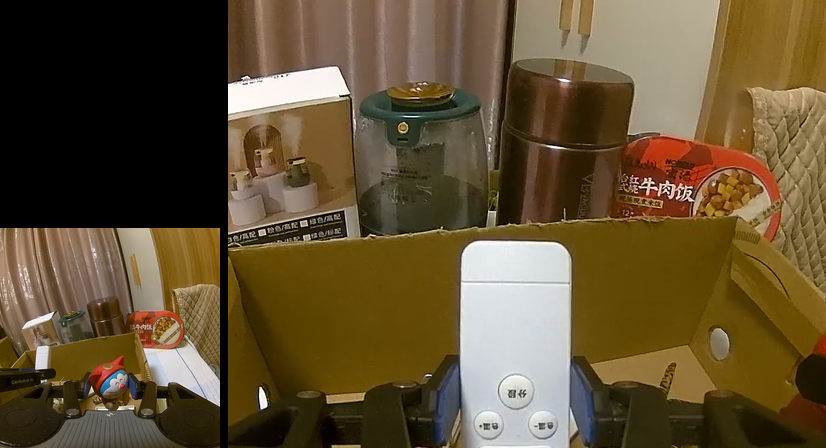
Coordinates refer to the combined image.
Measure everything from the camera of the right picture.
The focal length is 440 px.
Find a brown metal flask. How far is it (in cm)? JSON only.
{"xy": [562, 145], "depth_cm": 35.1}
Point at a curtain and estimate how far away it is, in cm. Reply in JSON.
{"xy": [236, 4], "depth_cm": 82.3}
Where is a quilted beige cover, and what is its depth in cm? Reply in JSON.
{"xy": [817, 163], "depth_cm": 54.6}
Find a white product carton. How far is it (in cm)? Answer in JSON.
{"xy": [265, 163], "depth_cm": 26.8}
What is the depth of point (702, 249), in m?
0.29
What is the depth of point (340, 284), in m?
0.23
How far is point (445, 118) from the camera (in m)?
0.32
